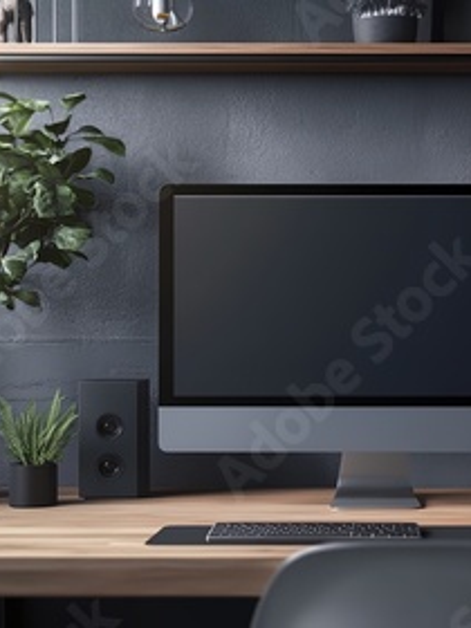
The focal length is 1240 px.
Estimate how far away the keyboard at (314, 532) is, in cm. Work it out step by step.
Edge pixels: (207, 532), (422, 532)
Actual span: about 36.3 cm
Apparent span = 422 - 207 = 215 px
Depth = focal length * actual span / apparent span = 1240 * 36.3 / 215 = 209.4 cm
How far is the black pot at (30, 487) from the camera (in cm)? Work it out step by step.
Edge pixels: (9, 484), (58, 484)
Actual span: about 9.7 cm
Apparent span = 58 - 9 = 49 px
Depth = focal length * actual span / apparent span = 1240 * 9.7 / 49 = 245.5 cm
